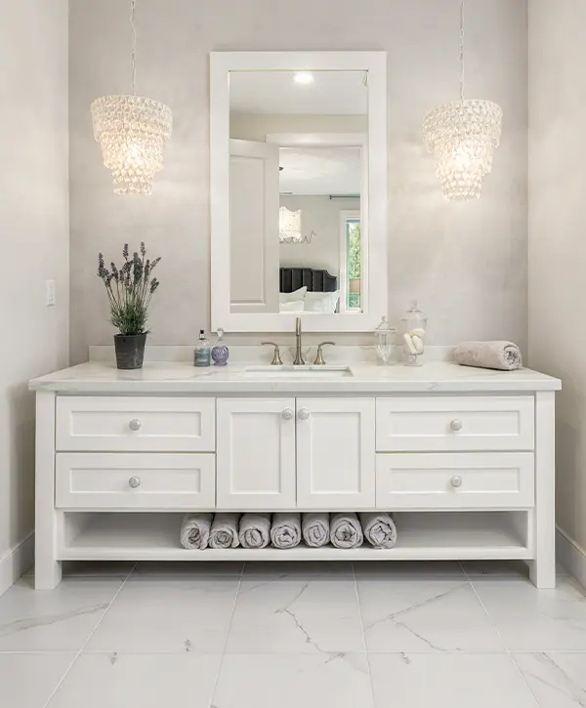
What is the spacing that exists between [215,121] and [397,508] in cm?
172

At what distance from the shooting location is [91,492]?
2.18 metres

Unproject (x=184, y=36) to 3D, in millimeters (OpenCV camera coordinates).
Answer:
(-458, -1336, 2684)

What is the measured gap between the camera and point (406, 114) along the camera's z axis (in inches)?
106

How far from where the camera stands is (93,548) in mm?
2211

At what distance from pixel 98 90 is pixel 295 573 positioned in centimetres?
212

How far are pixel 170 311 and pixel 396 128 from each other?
4.03ft

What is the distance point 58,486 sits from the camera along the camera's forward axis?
2174 millimetres

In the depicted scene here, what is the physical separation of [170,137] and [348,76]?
30.8 inches

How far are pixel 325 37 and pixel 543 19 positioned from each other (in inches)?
34.0

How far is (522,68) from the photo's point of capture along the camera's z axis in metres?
2.68

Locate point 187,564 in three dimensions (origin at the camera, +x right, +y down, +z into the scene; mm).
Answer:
(-394, 785, 2373)

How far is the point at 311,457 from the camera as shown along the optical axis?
7.11ft

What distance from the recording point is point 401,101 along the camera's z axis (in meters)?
2.68

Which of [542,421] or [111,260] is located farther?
[111,260]

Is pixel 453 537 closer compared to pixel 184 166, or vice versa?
pixel 453 537

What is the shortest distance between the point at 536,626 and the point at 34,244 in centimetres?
216

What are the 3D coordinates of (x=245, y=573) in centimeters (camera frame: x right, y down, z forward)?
(-17, 79, 230)

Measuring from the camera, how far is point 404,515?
2521mm

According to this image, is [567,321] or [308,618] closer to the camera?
[308,618]

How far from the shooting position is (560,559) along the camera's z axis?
2.41 meters
